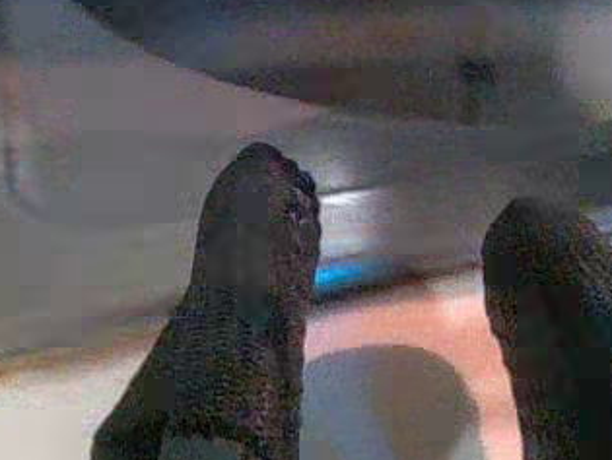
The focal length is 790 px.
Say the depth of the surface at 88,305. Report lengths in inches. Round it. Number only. 5
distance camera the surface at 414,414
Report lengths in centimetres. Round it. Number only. 12
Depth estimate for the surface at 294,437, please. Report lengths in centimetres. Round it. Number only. 7
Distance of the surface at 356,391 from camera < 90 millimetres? no
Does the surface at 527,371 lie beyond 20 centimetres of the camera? no
